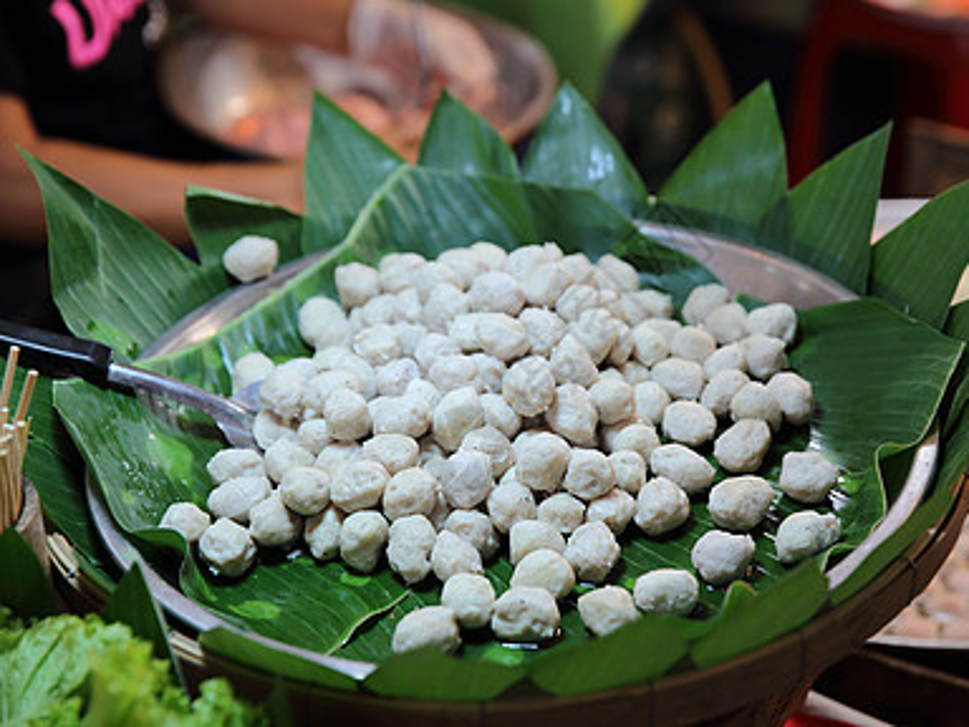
Give me the longest visible dimension of the metal bowl seen at (296, 74). A rough figure will do.
Roughly 0.3 m at its longest.
The metal bowl seen at (296, 74) is how far from the camera? A rough figure will do.
Somewhere near 1.7 m.
Quick check: the white meatball seen at (526, 617) wider than 0.012 m? Reply YES or NO.
YES
What distance is there between the metal bowl seen at (296, 74) and the white meatball seen at (526, 617)? A rough figure will do.
Roughly 0.9 m in a straight line.
